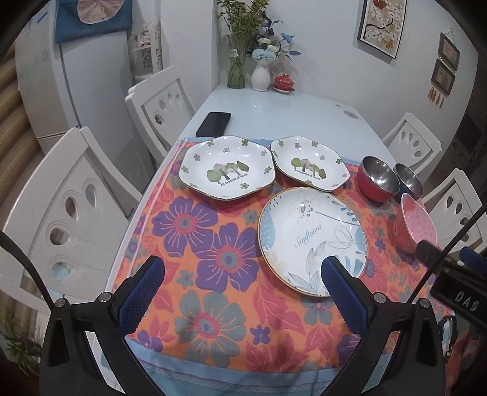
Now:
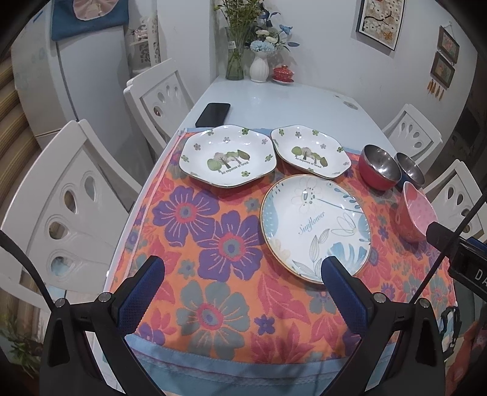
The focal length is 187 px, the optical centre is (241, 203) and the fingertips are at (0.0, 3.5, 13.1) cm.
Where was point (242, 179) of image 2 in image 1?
[241, 191]
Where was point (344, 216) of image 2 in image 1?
[341, 228]
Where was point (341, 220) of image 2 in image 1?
[338, 232]
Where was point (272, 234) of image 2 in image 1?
[269, 247]
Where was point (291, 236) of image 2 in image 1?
[287, 249]
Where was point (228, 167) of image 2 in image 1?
[227, 178]
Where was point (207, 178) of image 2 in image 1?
[206, 190]
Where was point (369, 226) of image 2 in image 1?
[365, 238]
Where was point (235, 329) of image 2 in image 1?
[231, 338]
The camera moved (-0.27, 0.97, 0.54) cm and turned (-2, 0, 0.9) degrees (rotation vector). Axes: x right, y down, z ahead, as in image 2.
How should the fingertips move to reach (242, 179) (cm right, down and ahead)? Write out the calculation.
Match in image 1: (241, 191)
Lens distortion: small
Without the rotation = (241, 191) rotated by (2, 0, -0.9) degrees = (241, 184)
Disparity in y = 184 − 179 = 5 px, too small to triangulate
Depth by eye ≈ 34.3 cm
Right of the camera = (x − centre x) × depth / focal length = (242 − 241) × 34.3 / 187 = 0.2 cm
Down from the camera = (y − centre y) × depth / focal length = (179 − 203) × 34.3 / 187 = -4.4 cm
From the fingertips = (right, down, depth) − fingertips = (0.2, -4.4, 34.3) − (0.0, 3.5, 13.1) = (0.2, -7.9, 21.2) cm
Between the fingers? no
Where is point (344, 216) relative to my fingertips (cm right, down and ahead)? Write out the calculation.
Match in image 1: (341, 228)
Lens distortion: too large to triangulate
Depth by eye ≈ 31.0 cm
Right of the camera ≈ 19.0 cm
Down from the camera ≈ 2.3 cm
From the fingertips = (right, down, depth) − fingertips = (19.0, 2.3, 31.0) − (0.0, 3.5, 13.1) = (19.0, -1.2, 17.9) cm
Between the fingers? no
